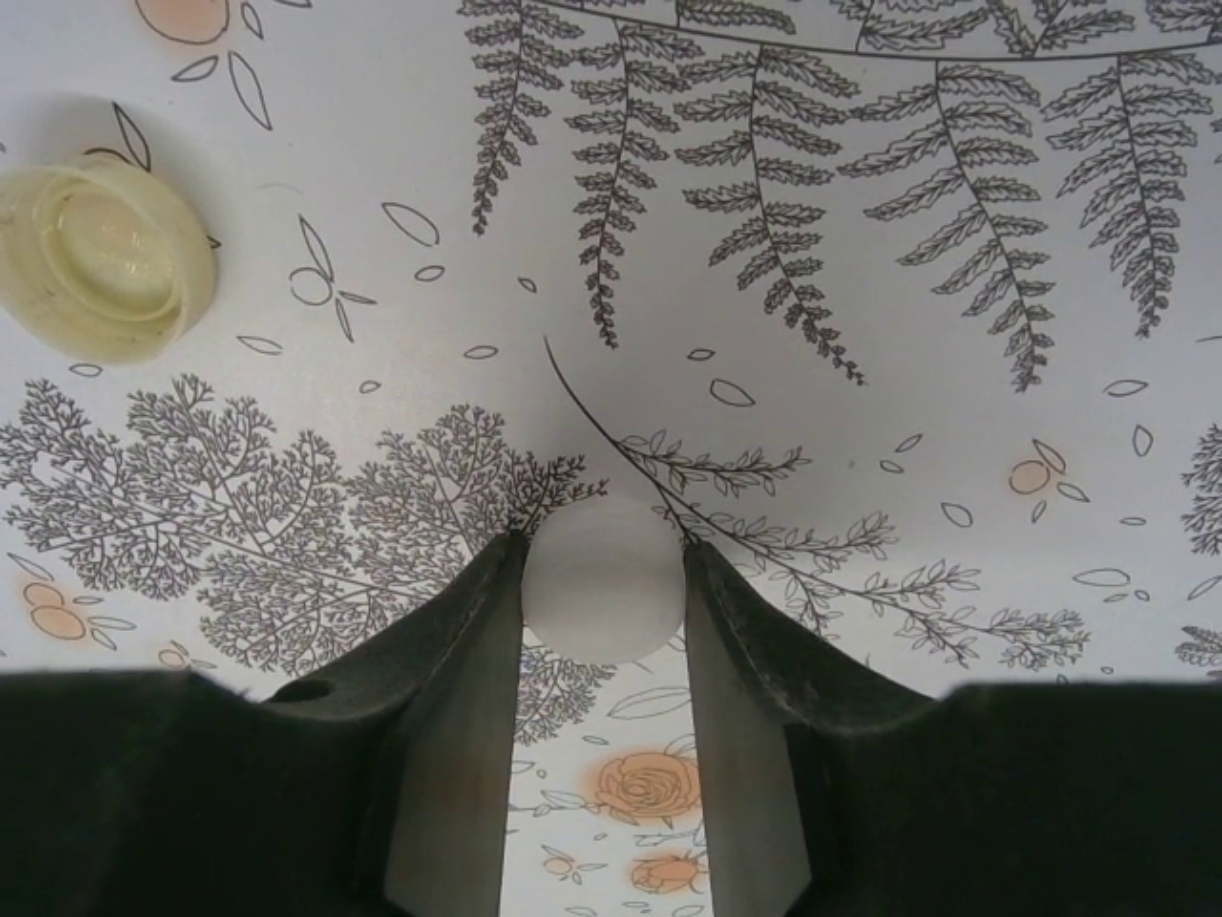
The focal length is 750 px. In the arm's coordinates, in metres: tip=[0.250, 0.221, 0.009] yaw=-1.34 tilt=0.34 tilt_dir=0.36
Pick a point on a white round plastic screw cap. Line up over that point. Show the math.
White round plastic screw cap: at (606, 595)
Where the gripper would land: (605, 552)
Offset right in the image ≈ 0.001 m
Offset up in the image ≈ 0.000 m
Image right, in the arm's axes = (cos(yaw), sin(yaw)) = (cos(-1.34), sin(-1.34)) = (0.229, -0.973)
Image up, in the arm's axes = (-sin(yaw), cos(yaw)) = (0.973, 0.229)
Move = offset right × image right + offset up × image up = 0.001 × (0.229, -0.973) + 0.000 × (0.973, 0.229) = (0.000, -0.001) m
Goal = tip + move = (0.250, 0.221) + (0.000, -0.001) = (0.250, 0.220) m
Distance to move = √(0.000² + (-0.001)²) = 0.001 m
Lined up before the move (within 0.02 m)? 0.001 < 0.02, so yes
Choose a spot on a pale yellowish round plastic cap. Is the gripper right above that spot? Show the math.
Pale yellowish round plastic cap: at (102, 258)
Where the gripper would land: (605, 552)
Offset right in the image ≈ -0.082 m
Offset up in the image ≈ 0.058 m
Image right, in the arm's axes = (cos(yaw), sin(yaw)) = (cos(-1.34), sin(-1.34)) = (0.229, -0.973)
Image up, in the arm's axes = (-sin(yaw), cos(yaw)) = (0.973, 0.229)
Move = offset right × image right + offset up × image up = -0.082 × (0.229, -0.973) + 0.058 × (0.973, 0.229) = (0.038, 0.093) m
Goal = tip + move = (0.250, 0.221) + (0.038, 0.093) = (0.288, 0.314) m
Distance to move = √(0.038² + 0.093²) = 0.100 m
Lined up (within 0.02 m)? 0.100 ≥ 0.02, so no
